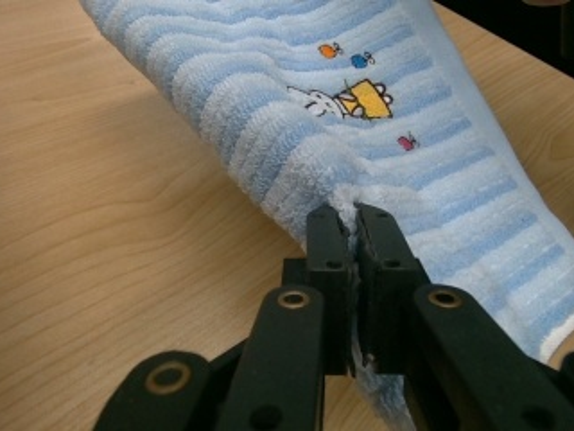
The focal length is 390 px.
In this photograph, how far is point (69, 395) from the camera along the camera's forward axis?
147 mm

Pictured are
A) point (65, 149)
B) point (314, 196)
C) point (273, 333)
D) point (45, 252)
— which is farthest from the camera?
point (65, 149)

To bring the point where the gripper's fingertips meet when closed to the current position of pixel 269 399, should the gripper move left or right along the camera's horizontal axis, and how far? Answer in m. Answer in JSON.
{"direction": "left", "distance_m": 0.018}

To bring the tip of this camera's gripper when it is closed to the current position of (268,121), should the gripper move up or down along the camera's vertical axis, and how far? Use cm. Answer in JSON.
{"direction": "up", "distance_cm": 3.8}

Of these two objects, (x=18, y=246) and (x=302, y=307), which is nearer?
(x=302, y=307)

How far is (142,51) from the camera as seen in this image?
0.167 meters

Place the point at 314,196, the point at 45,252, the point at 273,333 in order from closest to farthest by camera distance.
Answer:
the point at 273,333 → the point at 314,196 → the point at 45,252

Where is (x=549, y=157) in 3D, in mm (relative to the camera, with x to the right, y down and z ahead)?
(179, -40, 255)

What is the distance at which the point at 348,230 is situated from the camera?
10.9 cm

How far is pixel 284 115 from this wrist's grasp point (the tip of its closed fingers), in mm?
47

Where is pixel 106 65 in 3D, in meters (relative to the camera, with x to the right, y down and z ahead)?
(-0.122, -0.102, 0.270)

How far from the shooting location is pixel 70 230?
19.0 centimetres

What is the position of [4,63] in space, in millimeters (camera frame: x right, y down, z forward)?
(-184, -99, 262)

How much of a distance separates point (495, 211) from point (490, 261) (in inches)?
1.00

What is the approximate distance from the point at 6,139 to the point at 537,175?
318 mm

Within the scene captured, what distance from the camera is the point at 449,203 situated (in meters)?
0.176

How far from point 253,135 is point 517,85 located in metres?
0.278

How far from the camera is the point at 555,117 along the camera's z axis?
28.4 cm

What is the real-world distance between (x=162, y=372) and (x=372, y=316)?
4.2cm

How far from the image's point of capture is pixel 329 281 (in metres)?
0.078

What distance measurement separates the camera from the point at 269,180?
0.437 ft

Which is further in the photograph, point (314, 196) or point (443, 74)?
point (443, 74)

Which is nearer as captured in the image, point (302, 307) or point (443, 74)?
point (302, 307)

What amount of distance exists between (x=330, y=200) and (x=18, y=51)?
0.269 metres

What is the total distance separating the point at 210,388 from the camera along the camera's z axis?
5.8cm

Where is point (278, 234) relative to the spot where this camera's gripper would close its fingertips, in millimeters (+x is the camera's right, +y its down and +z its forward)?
(-19, 2, 86)

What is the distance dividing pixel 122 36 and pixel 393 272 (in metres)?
0.160
